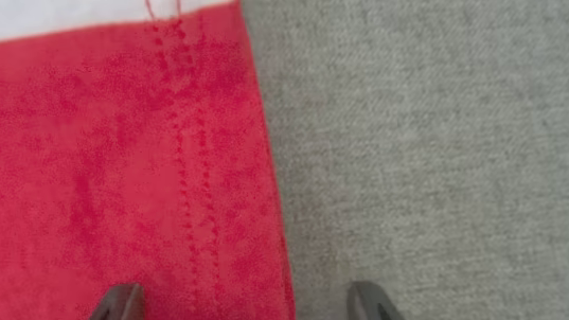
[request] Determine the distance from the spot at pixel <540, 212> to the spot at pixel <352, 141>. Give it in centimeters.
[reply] 4.0
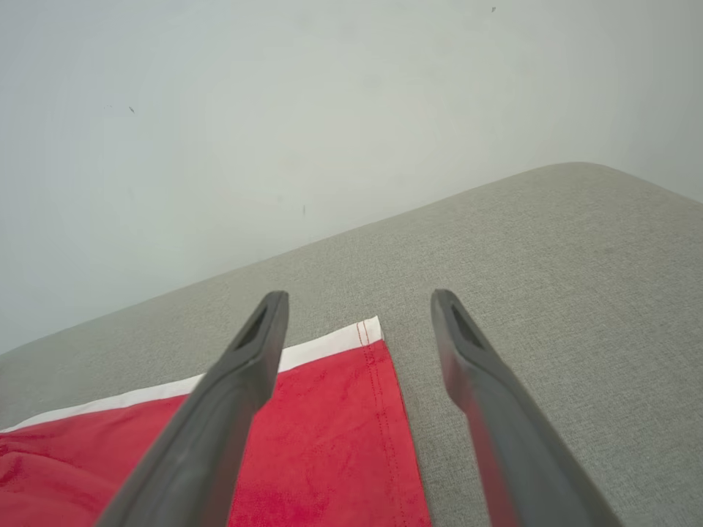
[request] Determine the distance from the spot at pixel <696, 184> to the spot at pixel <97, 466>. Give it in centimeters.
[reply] 98.9
